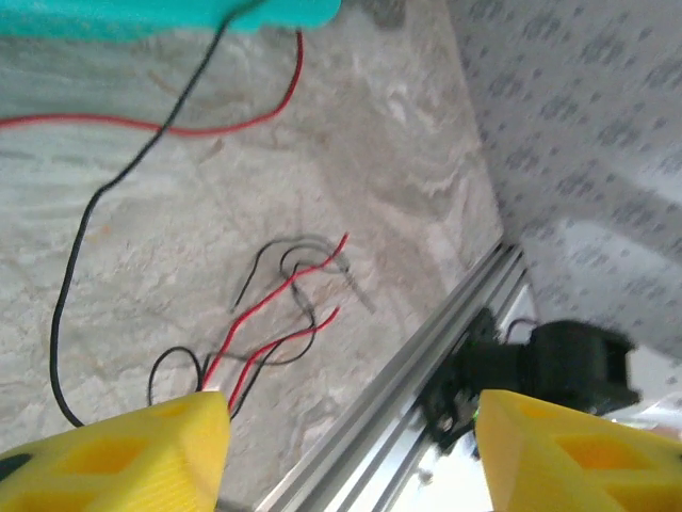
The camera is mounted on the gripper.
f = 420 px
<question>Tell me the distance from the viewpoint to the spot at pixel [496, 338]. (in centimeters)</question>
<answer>53.8 cm</answer>
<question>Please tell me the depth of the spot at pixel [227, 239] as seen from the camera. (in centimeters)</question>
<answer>24.0 cm</answer>
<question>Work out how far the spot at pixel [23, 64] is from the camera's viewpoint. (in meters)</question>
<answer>0.171 m</answer>
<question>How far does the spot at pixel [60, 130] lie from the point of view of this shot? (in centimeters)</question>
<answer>17.9 cm</answer>
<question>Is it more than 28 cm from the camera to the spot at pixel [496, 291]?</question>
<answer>Yes</answer>
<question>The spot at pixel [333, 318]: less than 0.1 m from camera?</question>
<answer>No</answer>
